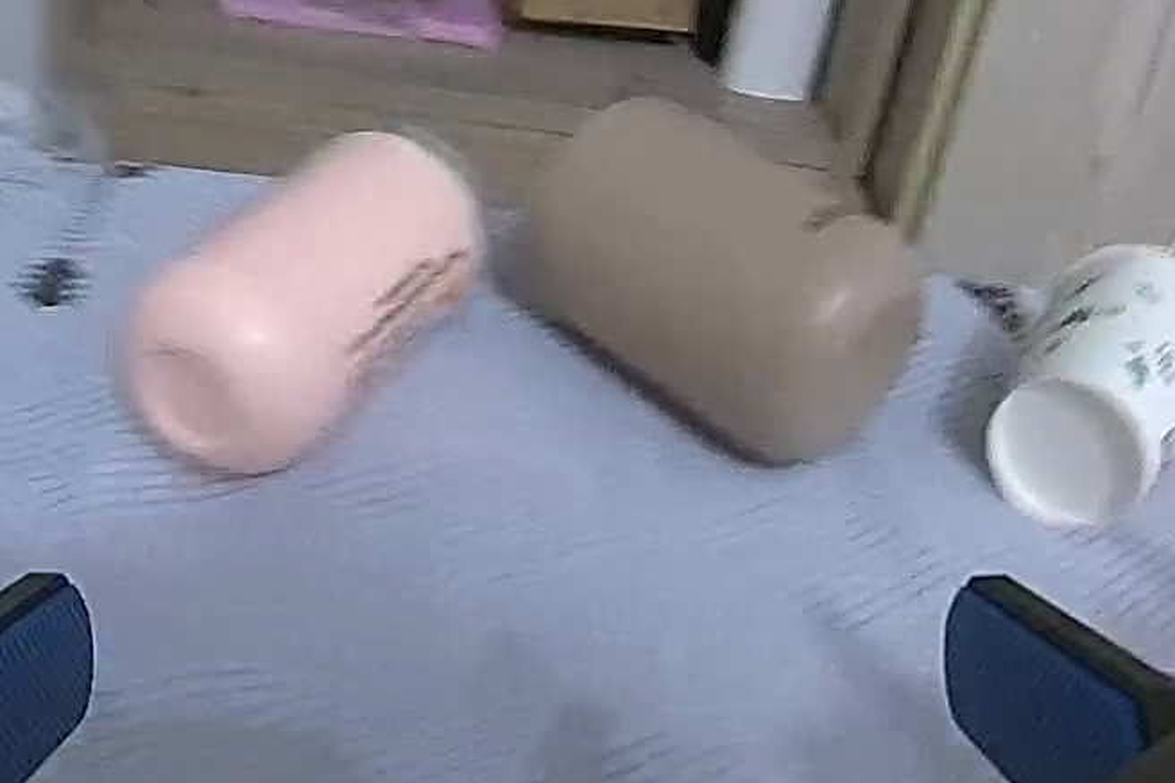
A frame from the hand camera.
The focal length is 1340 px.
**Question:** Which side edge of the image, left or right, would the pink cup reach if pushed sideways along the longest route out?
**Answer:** right

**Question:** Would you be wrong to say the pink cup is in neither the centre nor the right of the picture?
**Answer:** no

